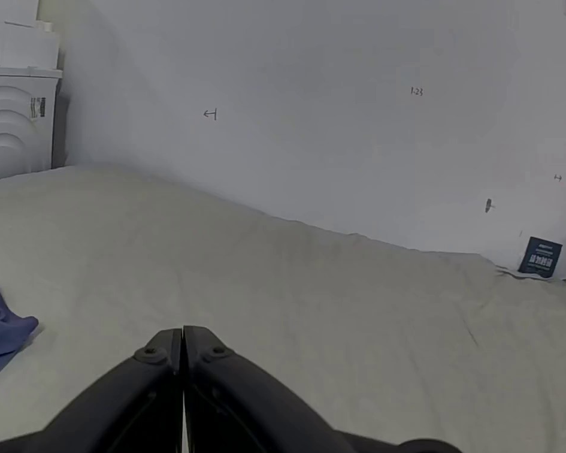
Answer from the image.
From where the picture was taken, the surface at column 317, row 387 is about 41 centimetres away.
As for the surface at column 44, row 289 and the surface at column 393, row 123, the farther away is the surface at column 393, row 123.
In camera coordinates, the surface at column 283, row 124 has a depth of 105 centimetres.
